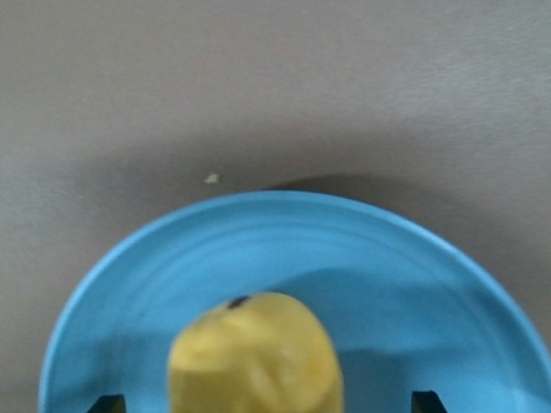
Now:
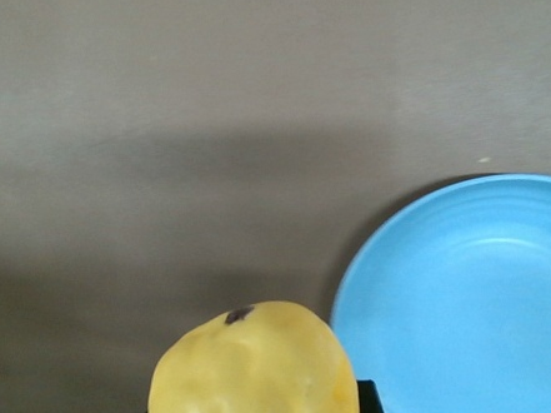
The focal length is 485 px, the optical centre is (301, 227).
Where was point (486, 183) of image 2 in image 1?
[197, 217]
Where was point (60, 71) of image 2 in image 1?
out of view
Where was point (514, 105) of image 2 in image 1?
[229, 91]
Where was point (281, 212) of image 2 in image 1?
out of view
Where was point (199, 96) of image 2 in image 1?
out of view
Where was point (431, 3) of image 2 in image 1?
out of view
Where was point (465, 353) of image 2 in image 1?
out of view
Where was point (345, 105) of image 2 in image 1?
[11, 139]
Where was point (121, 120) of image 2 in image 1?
out of view
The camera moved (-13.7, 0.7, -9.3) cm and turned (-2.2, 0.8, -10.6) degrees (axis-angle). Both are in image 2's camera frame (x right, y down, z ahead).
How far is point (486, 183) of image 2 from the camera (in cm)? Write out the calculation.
Same point in image 1: (197, 217)
Lens distortion: small
Without the rotation = (197, 217) rotated by (2.2, -0.8, 10.6) degrees = (195, 179)
Parallax in x = 195 - 486 = -291 px
Pixels from centre = 195 - 301 = -106 px
Depth = (focal length · move right - pixels from centre · move ahead) / parallax = (485 · (-13.7) - (-106) · (-9.3)) / (-291) = (-6644.5 - 985.8) / (-291) = -7630.3 / (-291) = 26.2 cm
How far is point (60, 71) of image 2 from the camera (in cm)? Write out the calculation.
Same point in image 1: out of view, so can't triangulate
Estimated depth ≈ 31.2 cm
